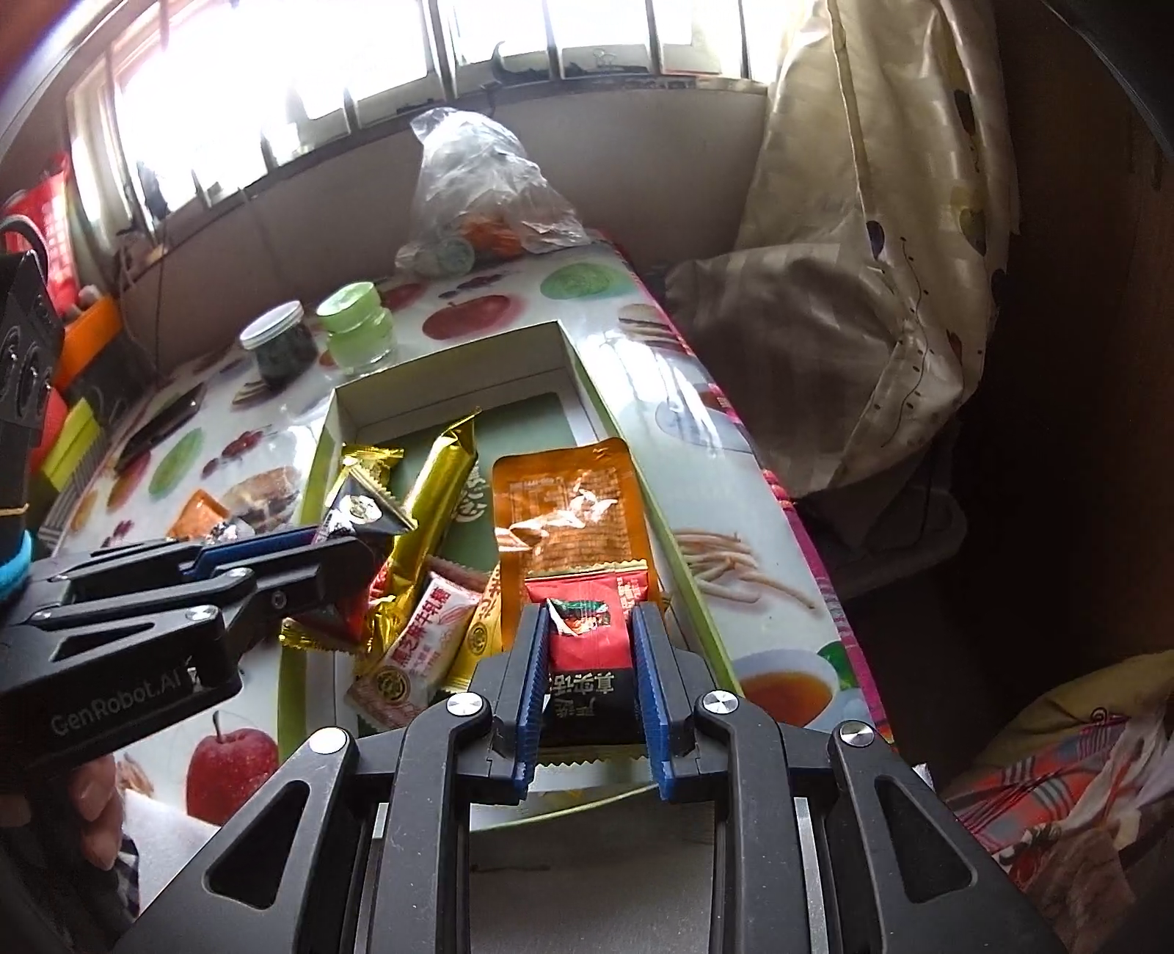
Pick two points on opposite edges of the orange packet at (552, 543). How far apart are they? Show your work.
True size ~ 5.1 cm
Endpoints: (499, 553), (646, 527)
Apparent size = sqrt((646 - 499)**2 + (553 - 527)**2) = 149 px
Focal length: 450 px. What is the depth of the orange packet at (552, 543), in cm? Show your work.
Distance = focal length * true size / apparent size = 450 * 5.1 / 149 = 15.4 cm
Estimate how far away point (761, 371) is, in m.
0.508
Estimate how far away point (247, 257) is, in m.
0.461
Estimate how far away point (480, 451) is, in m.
0.236
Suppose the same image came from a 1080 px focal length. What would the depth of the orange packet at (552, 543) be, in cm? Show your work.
Distance = focal length * true size / apparent size = 1080 * 5.1 / 149 = 37.0 cm
